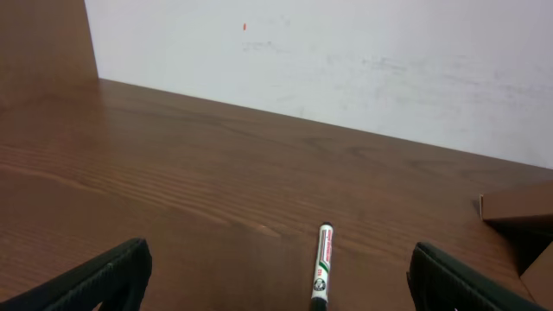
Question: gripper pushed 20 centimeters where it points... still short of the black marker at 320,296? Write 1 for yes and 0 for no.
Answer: 0

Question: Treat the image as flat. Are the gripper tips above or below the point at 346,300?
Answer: In the image, the gripper tips are above the point at 346,300.

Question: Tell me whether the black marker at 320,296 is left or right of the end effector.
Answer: Right, that's it.

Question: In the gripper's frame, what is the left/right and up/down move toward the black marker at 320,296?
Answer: It's 3.7 centimeters to the right and 15.2 centimeters down in the gripper's frame.

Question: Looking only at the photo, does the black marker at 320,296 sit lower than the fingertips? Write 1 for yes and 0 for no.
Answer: 1.

